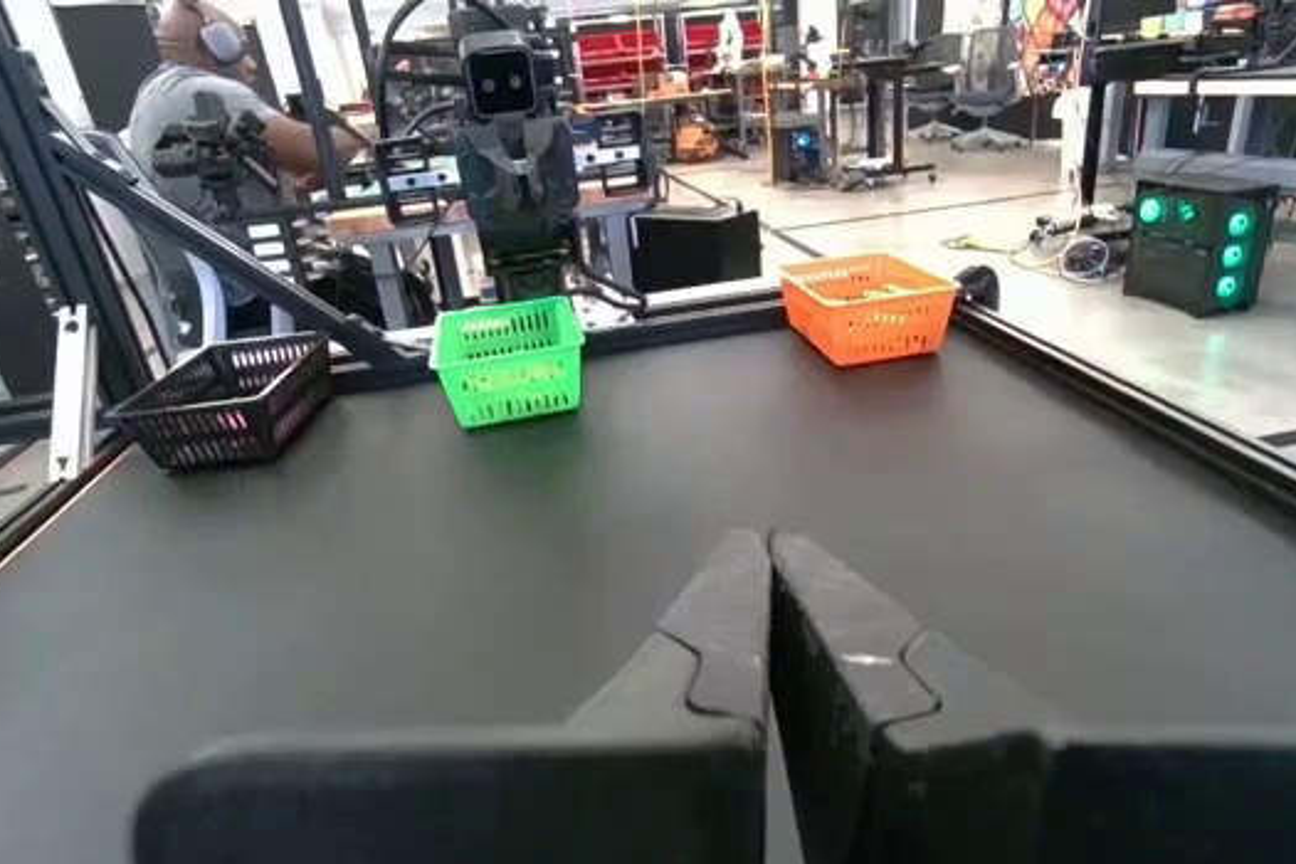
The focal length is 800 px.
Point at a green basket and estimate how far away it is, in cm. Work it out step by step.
Pixel: (512, 361)
Edges: (438, 374), (581, 348)
Size in the image = sqrt((581 - 438)^2 + (374 - 348)^2) = 145 px
Actual size: about 10.4 cm
Depth = focal length * actual size / size in the image = 800 * 10.4 / 145 = 57.4 cm
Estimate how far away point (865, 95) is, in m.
4.99
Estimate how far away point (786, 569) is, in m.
0.09
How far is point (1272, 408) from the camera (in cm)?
218.2
